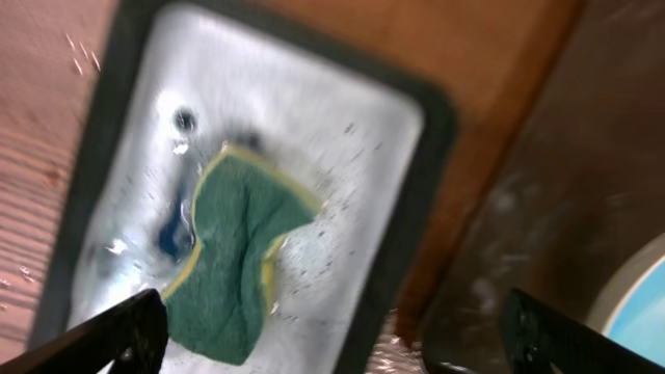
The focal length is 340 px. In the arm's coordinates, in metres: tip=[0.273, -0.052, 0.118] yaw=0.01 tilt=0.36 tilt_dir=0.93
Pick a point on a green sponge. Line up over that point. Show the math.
Green sponge: at (250, 204)
Going straight down, the gripper lands at: (290, 215)
Error right in the picture ≈ -0.022 m
Error up in the picture ≈ 0.008 m
Picture right, in the arm's axes = (cos(yaw), sin(yaw)) = (cos(0.01), sin(0.01)) = (1.000, 0.010)
Picture up, in the arm's axes = (-sin(yaw), cos(yaw)) = (-0.010, 1.000)
Move = error right × picture right + error up × picture up = -0.022 × (1.000, 0.010) + 0.008 × (-0.010, 1.000) = (-0.022, 0.008) m
Target = tip + move = (0.273, -0.052) + (-0.022, 0.008) = (0.251, -0.044) m
Distance to move = √((-0.022)² + 0.008²) = 0.023 m
Lined up to begin with (within 0.02 m)? 0.023 ≥ 0.02, so no
